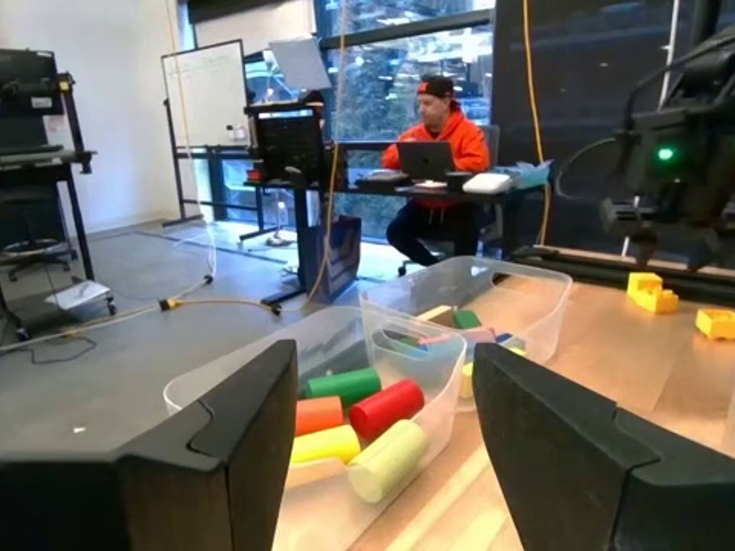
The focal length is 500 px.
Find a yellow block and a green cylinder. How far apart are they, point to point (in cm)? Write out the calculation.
Yellow block: at (388, 461), depth ≈ 32.7 cm
Green cylinder: at (352, 384), depth ≈ 41.1 cm
Gap in the image plane ≈ 3.8 cm
Depth gap = 41.1 − 32.7 = 8.4 cm
Straight-line distance = √(gap in the image plane² + depth gap²) = √(3.8² + 8.4²) = 9.2 cm
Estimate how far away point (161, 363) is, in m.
2.379
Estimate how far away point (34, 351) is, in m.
2.591
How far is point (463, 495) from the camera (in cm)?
33.3
